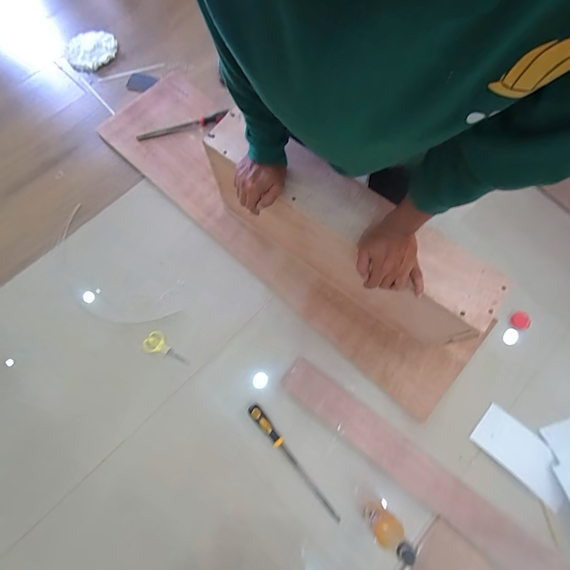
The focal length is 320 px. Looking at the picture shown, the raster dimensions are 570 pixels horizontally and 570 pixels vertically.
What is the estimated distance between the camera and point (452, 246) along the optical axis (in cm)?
59.3

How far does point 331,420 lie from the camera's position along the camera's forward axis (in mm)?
736

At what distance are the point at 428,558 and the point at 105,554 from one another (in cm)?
69.9

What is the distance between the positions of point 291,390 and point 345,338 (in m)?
0.183

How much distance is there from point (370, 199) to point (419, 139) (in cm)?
31.8

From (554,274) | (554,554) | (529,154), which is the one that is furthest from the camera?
(554,274)

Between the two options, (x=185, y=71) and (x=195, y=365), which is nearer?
(x=195, y=365)

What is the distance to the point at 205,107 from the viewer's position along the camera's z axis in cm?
98.8

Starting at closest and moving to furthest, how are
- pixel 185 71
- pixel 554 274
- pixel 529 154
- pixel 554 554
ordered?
pixel 529 154, pixel 554 554, pixel 554 274, pixel 185 71

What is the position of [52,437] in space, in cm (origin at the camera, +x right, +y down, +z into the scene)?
(-53.7, 35.1, 73.6)

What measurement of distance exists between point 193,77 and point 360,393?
109.8cm

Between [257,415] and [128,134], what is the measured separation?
892 mm

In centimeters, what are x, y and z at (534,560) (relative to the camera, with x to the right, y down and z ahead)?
(51.5, 56.9, 65.8)

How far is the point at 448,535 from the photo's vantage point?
2.220 ft

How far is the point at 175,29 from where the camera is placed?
3.734ft

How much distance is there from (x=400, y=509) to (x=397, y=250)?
1.833 ft

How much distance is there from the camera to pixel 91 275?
0.896m

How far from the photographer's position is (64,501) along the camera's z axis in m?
0.694

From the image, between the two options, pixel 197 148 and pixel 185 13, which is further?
pixel 185 13

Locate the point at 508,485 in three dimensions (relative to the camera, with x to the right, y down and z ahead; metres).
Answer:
(0.495, 0.444, 0.705)

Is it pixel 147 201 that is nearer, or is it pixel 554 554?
pixel 554 554

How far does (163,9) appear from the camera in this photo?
1.162 meters

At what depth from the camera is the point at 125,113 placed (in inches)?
39.57
